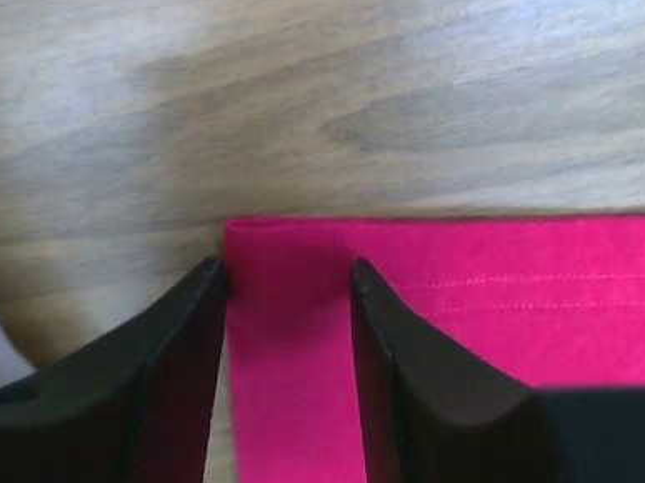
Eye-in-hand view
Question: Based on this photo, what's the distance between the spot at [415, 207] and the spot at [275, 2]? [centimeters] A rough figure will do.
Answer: 6cm.

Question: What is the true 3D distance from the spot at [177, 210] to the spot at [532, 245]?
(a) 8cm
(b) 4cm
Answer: a

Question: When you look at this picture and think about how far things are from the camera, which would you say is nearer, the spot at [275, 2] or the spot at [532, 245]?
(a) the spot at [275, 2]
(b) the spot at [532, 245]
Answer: a

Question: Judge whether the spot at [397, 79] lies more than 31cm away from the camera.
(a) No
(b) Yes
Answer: a

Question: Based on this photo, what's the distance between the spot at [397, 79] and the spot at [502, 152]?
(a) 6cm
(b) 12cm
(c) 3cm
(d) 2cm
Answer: c

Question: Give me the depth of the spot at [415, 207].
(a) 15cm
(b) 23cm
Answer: a

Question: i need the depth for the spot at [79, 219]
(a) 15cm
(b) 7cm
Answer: a

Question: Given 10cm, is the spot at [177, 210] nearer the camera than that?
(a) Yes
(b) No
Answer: b

